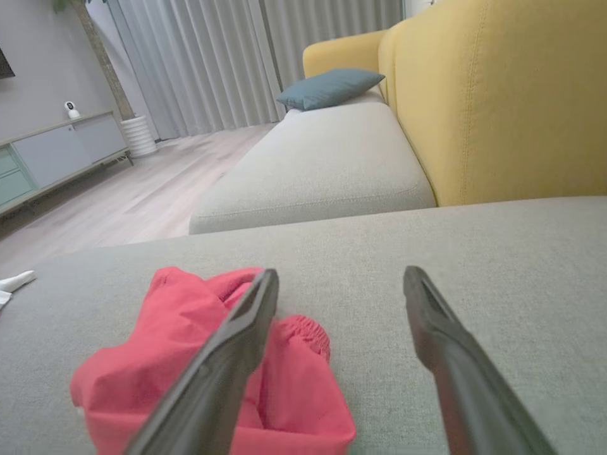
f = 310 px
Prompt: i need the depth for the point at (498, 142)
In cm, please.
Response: ~48.6 centimetres.

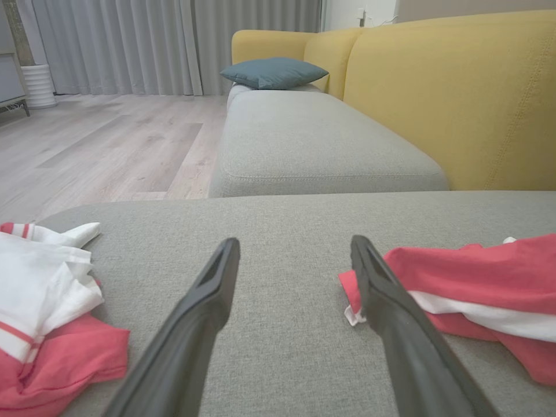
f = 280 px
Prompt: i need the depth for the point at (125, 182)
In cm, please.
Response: ~134.3 centimetres.

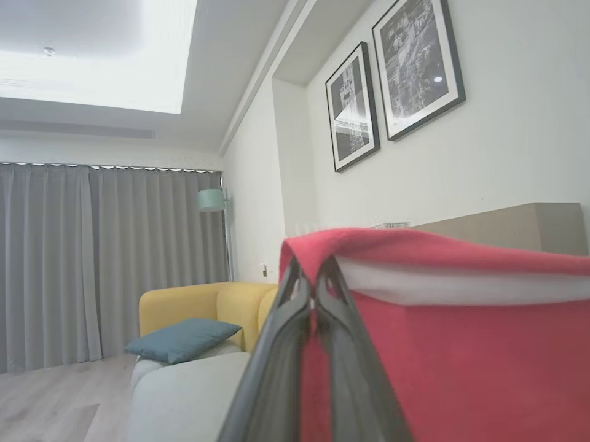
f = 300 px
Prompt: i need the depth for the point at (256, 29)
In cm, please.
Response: ~213.8 centimetres.

